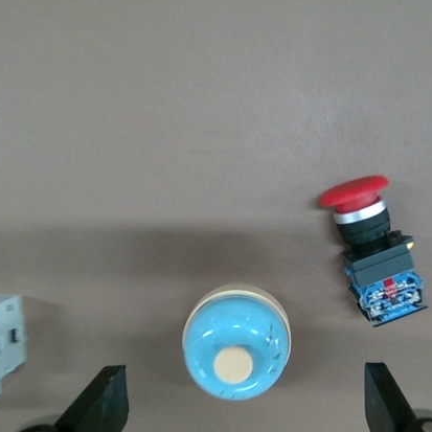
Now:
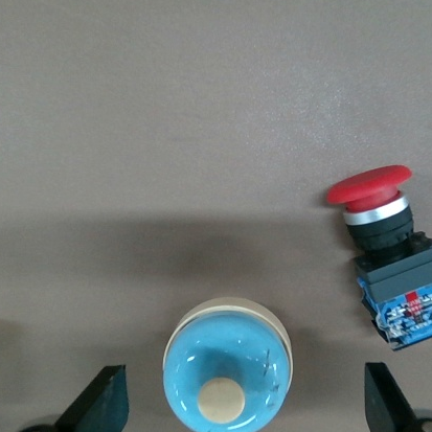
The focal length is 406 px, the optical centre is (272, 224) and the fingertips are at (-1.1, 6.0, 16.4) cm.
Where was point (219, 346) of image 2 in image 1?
[230, 322]
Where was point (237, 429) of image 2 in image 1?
[246, 391]
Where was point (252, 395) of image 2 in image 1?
[258, 362]
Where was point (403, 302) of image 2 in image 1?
[381, 287]
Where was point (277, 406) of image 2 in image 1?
[278, 372]
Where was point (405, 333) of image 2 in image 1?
[383, 312]
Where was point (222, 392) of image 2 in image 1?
[234, 358]
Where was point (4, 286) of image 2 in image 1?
[50, 273]
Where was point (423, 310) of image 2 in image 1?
[397, 293]
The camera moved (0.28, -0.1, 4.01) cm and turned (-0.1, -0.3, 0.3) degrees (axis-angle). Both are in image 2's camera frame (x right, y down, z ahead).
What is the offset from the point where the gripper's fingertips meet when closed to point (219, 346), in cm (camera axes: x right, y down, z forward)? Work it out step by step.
Match in image 1: (230, 322)
Lens distortion: small
Without the rotation = (230, 322) rotated by (0.1, 0.3, -0.3) degrees = (233, 321)
Shift in y = 321 − 346 = -25 px
Pixels from centre = 321 − 224 = 97 px
Depth = (focal length × move down − pixels from centre × move ahead) / shift = (406 × (-0.1) − 97 × 4.01) / (-25) = (-40.6 − 388.97) / (-25) = -429.57 / (-25) = 17.2 cm
Right of the camera = (x − centre x) × depth / focal length = (219 − 272) × 17.2 / 406 = -2.2 cm
Down from the camera = (y − centre y) × depth / focal length = (346 − 224) × 17.2 / 406 = 5.2 cm
From the fingertips = (right, down, depth) − fingertips = (-2.2, 5.2, 17.2) − (-1.1, 6.0, 16.4) = (-1.1, -0.8, 0.8) cm
Between the fingers? maybe
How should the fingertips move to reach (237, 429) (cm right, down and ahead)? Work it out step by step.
Match in image 1: (246, 391)
Lens distortion: small
Without the rotation = (246, 391) rotated by (0.1, 0.3, -0.3) degrees = (249, 390)
Shift in y = 390 − 429 = -39 px
Pixels from centre = 390 − 224 = 166 px
Depth = (focal length × move down − pixels from centre × move ahead) / shift = (406 × (-0.1) − 166 × 4.01) / (-39) = (-40.6 − 665.66) / (-39) = -706.26 / (-39) = 18.1 cm
Right of the camera = (x − centre x) × depth / focal length = (237 − 272) × 18.1 / 406 = -1.6 cm
Down from the camera = (y − centre y) × depth / focal length = (429 − 224) × 18.1 / 406 = 9.1 cm
From the fingertips = (right, down, depth) − fingertips = (-1.6, 9.1, 18.1) − (-1.1, 6.0, 16.4) = (-0.5, 3.1, 1.7) cm
Between the fingers? no
